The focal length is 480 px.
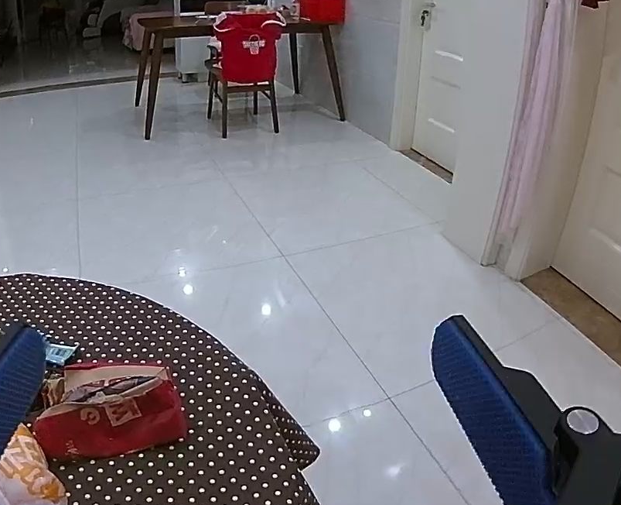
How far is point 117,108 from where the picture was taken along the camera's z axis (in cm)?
342.8

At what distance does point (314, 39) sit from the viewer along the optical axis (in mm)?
3439

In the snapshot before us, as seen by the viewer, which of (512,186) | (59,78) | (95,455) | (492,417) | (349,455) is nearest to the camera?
(492,417)

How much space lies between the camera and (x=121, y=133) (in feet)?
9.534

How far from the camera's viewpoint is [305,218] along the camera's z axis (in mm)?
2138

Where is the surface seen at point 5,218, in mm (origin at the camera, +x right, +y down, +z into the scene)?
(-1406, -127, 1888)

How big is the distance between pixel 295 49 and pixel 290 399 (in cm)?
320.5

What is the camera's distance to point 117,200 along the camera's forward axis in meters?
2.138

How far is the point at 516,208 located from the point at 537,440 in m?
1.801

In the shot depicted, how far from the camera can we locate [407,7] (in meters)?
2.502

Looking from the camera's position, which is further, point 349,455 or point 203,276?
point 203,276

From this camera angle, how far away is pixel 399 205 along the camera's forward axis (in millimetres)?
2315

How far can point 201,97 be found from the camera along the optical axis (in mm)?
3710

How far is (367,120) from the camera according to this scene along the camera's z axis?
10.330 ft

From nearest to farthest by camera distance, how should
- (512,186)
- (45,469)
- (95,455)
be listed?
1. (45,469)
2. (95,455)
3. (512,186)

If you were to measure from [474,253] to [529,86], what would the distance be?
721 mm

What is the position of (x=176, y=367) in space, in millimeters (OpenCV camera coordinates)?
(-123, 111, 431)

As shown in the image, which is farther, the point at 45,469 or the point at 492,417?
the point at 45,469

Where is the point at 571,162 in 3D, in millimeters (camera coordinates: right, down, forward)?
(1014, -306, 1619)

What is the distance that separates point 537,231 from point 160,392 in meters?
1.719

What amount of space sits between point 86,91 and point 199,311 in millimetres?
3285

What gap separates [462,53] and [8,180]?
2602mm

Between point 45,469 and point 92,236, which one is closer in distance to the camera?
point 45,469
